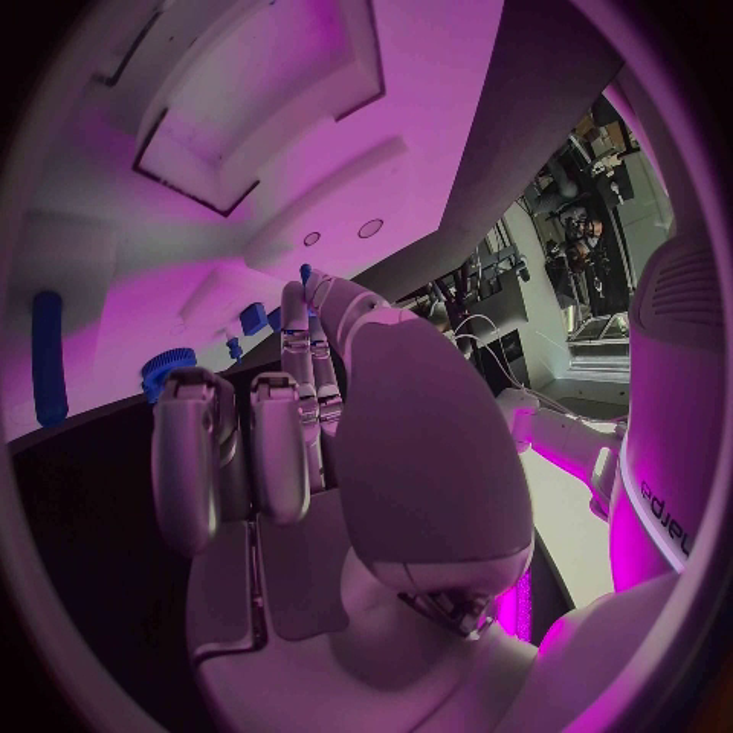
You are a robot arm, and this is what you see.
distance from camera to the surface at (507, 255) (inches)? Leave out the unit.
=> 41.8
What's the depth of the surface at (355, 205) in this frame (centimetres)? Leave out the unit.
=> 11.6
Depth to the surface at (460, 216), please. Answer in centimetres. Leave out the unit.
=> 22.1
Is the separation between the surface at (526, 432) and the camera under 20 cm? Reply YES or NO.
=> NO
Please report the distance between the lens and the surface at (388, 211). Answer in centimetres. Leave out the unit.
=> 14.3
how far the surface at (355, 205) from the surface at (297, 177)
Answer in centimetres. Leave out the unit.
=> 4.4
